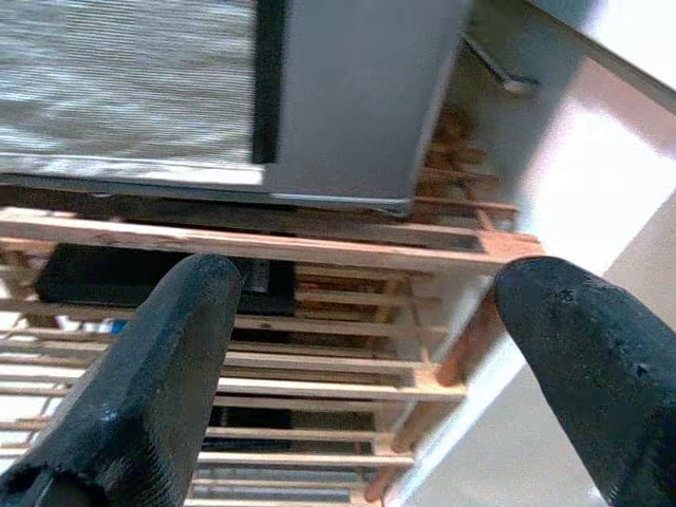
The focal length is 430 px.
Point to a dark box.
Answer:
(136, 277)

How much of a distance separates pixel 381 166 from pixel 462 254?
0.085 m

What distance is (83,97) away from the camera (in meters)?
0.224

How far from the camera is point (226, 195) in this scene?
264mm

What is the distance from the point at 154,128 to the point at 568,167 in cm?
26.7

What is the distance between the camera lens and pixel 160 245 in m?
0.267

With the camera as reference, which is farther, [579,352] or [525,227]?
[525,227]

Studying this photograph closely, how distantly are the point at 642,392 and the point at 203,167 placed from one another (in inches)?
9.41

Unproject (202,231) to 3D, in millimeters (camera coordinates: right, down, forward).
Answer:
(-84, -10, 264)

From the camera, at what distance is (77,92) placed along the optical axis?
222mm

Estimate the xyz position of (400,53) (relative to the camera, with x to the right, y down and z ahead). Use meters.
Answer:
(0.031, -0.097, 0.212)

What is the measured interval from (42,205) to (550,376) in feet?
1.004

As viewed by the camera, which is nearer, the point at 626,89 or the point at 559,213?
the point at 626,89

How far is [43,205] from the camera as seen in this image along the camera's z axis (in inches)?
10.83

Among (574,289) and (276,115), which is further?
(276,115)

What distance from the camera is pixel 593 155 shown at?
270 millimetres

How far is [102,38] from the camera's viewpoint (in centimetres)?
20.5

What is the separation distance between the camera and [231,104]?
0.748 ft
